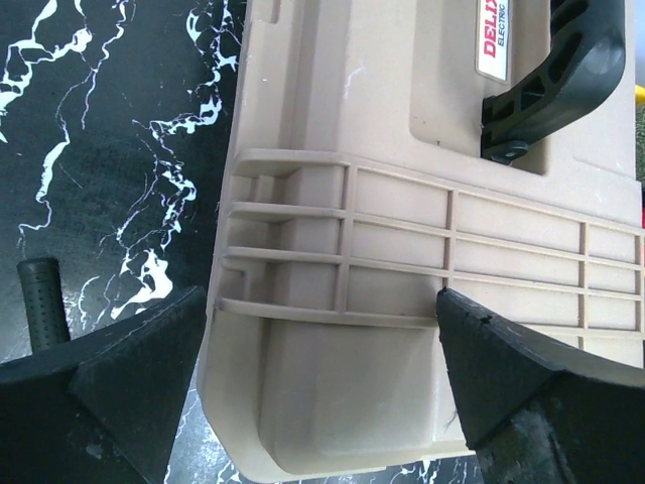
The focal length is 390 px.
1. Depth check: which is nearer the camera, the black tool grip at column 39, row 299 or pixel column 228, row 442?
Pixel column 228, row 442 is nearer the lens.
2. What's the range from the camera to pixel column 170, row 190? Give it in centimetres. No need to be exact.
Somewhere near 32 centimetres.
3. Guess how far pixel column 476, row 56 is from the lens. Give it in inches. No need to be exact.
8 inches, roughly.
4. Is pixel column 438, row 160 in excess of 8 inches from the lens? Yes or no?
no
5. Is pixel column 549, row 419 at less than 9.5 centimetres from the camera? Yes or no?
yes
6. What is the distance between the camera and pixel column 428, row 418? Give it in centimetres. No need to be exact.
15 centimetres, roughly.
